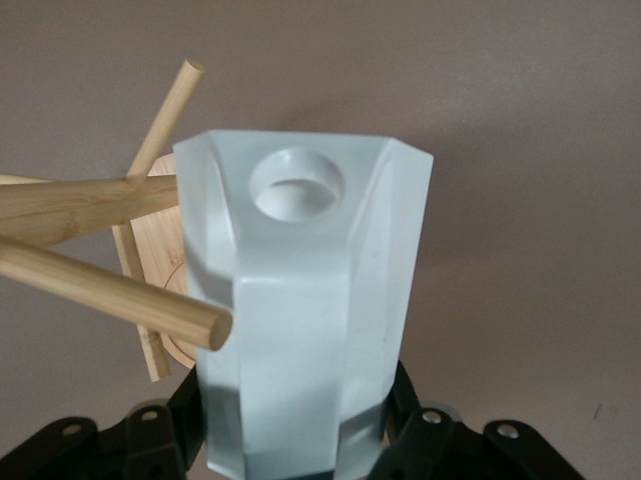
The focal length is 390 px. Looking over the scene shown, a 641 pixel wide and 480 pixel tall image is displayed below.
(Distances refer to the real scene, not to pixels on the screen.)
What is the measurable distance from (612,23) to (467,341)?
0.33 m

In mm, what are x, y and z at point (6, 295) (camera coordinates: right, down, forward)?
(-298, 48, 362)

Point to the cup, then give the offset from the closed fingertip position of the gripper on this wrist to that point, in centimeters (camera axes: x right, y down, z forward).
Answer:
[300,310], offset (0.5, -4.6, -6.7)

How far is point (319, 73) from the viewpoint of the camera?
342mm

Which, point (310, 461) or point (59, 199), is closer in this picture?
point (310, 461)

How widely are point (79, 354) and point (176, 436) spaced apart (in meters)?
0.33

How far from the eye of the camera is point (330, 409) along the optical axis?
0.11 metres

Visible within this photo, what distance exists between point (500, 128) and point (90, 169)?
378mm

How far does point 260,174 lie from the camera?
106 millimetres

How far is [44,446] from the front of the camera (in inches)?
3.89

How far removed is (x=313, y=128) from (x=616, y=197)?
0.31 meters

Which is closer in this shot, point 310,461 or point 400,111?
point 310,461

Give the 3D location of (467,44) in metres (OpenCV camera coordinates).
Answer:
(0.129, -0.180, 0.346)

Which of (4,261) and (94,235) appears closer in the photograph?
(4,261)

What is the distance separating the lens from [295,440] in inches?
4.48

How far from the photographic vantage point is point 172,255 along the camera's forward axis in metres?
0.35

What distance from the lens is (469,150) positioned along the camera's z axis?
0.36m

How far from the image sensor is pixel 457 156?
365 mm
